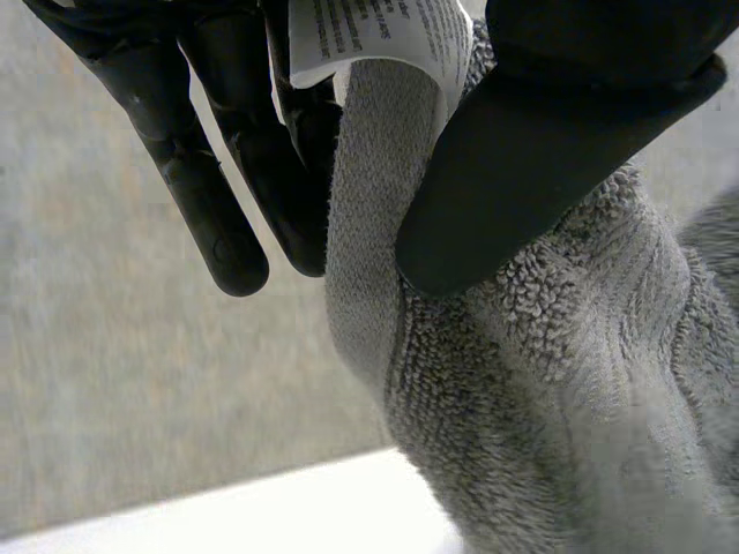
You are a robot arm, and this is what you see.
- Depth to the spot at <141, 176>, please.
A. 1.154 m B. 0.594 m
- B
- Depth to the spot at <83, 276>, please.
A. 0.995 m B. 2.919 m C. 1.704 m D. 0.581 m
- D
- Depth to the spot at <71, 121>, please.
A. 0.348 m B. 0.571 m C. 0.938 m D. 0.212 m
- B
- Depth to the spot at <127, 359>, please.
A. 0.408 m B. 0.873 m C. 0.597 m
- C
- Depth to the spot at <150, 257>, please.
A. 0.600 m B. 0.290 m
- A
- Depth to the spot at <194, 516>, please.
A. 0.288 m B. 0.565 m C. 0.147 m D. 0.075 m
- B
